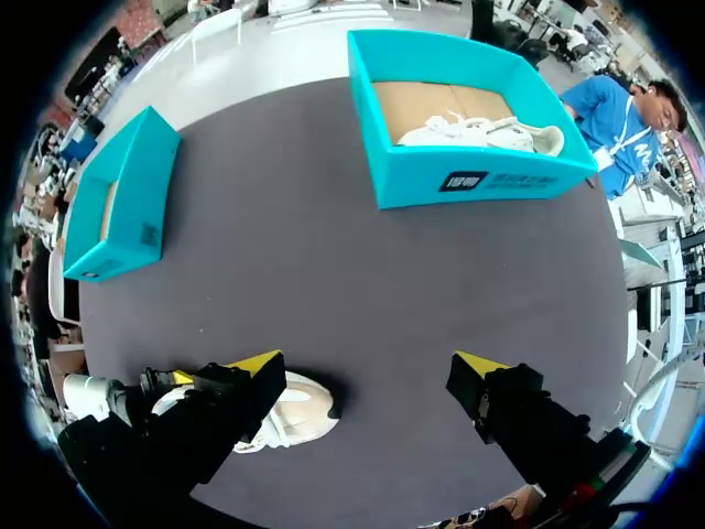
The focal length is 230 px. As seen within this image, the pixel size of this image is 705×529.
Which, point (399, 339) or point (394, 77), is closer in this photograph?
point (399, 339)

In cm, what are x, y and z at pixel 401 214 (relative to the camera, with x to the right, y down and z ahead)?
(4.7, -8.1, 32.5)

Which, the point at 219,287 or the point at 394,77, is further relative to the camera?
the point at 394,77

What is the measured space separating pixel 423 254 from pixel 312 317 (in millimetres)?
177

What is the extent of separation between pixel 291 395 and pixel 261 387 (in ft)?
0.60

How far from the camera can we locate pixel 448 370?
298 millimetres

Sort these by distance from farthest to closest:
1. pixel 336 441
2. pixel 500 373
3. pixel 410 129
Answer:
pixel 410 129 > pixel 336 441 > pixel 500 373

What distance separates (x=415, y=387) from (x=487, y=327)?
137mm

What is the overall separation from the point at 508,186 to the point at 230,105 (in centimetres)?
57.6

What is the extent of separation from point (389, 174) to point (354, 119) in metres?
0.21

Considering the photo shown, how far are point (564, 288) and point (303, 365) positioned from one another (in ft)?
1.54

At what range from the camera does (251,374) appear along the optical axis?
0.07m

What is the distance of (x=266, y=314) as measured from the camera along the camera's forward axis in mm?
301

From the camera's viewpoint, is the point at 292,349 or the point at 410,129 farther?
the point at 410,129

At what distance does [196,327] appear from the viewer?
0.29 metres

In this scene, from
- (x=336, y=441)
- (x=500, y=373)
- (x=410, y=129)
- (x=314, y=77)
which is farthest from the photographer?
(x=314, y=77)

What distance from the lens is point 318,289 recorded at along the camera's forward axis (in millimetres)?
308

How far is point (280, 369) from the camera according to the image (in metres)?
0.10

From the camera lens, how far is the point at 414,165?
8.38 inches

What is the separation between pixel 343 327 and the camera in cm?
30.2

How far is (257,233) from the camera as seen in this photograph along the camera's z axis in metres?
0.32

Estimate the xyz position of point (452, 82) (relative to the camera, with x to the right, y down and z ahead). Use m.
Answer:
(0.180, -0.409, 0.354)

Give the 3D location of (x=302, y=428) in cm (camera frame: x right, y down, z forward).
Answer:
(-7.7, 18.1, 21.5)
